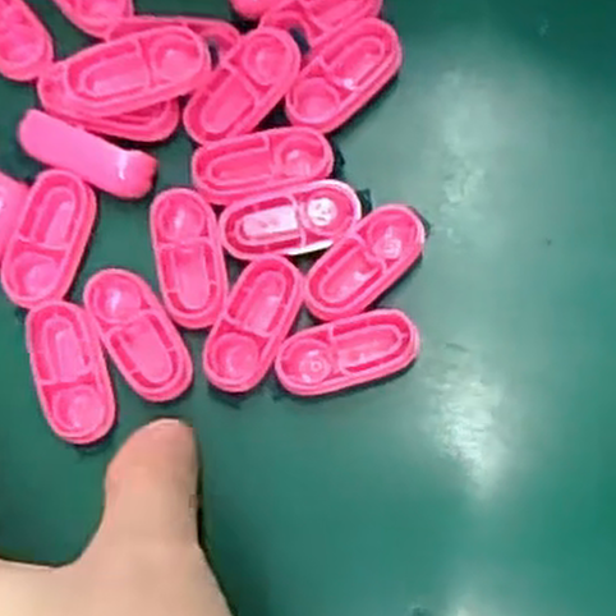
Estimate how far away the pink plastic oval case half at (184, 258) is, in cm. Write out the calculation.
Endpoints: (176, 187), (202, 329)
Physical span ≈ 3.5 cm
Span in the image = √((202 - 176)² + (329 - 187)²) = 144 px
Focal length ≈ 1020 px
Depth = focal length · physical span / span in the image = 1020 · 3.5 / 144 = 24.8 cm
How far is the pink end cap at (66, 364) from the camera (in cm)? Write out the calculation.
Endpoints: (49, 302), (91, 445)
Physical span ≈ 3.5 cm
Span in the image = √((91 - 49)² + (445 - 302)²) = 149 px
Depth = focal length · physical span / span in the image = 1020 · 3.5 / 149 = 24.0 cm
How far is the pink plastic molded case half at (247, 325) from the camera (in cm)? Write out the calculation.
Endpoints: (286, 259), (220, 392)
Physical span ≈ 3.6 cm
Span in the image = √((286 - 220)² + (392 - 259)²) = 148 px
Depth = focal length · physical span / span in the image = 1020 · 3.6 / 148 = 24.8 cm
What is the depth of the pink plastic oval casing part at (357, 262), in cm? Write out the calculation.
Endpoints: (311, 315), (419, 215)
Physical span ≈ 3.6 cm
Span in the image = √((419 - 311)² + (315 - 215)²) = 147 px
Depth = focal length · physical span / span in the image = 1020 · 3.6 / 147 = 25.0 cm
